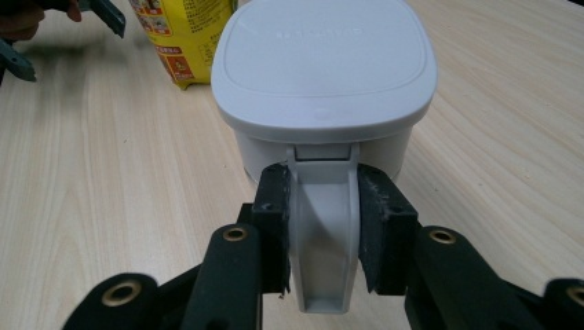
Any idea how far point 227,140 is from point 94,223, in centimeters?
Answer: 10.8 centimeters
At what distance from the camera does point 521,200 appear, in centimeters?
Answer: 18.8 centimeters
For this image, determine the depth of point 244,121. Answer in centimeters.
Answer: 8.6 centimeters
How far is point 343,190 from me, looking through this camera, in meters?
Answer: 0.092 meters
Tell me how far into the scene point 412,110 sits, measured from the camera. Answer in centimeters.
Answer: 8.2 centimeters
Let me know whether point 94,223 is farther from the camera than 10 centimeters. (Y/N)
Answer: Y
